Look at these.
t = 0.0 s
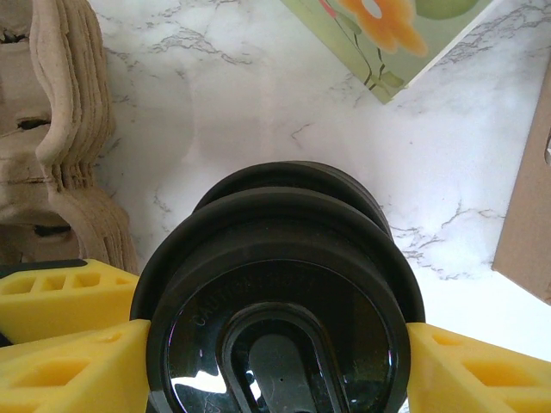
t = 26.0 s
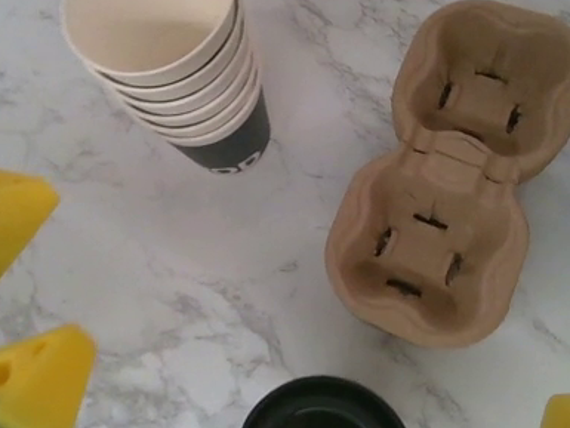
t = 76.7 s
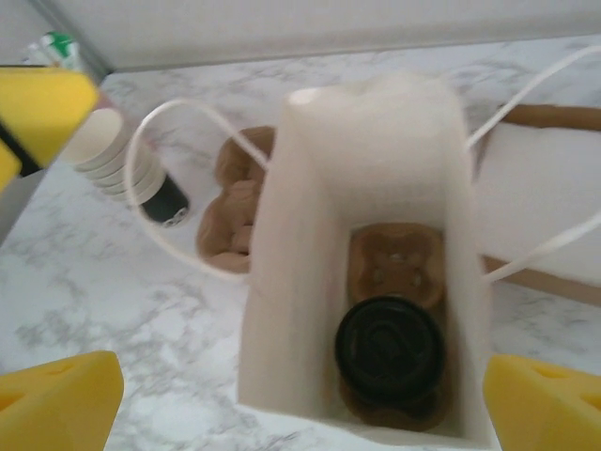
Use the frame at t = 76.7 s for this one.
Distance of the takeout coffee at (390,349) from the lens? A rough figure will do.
That's 288mm.
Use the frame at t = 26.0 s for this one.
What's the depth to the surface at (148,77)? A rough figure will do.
Roughly 268mm.
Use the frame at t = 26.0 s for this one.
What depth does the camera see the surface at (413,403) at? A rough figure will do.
Approximately 390mm.
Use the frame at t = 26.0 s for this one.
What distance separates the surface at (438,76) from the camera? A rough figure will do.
The camera is 381mm from the surface at (438,76).
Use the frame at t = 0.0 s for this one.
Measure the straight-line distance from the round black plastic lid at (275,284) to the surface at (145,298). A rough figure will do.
Around 42mm.
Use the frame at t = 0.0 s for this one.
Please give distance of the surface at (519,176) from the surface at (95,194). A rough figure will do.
Somewhere around 231mm.
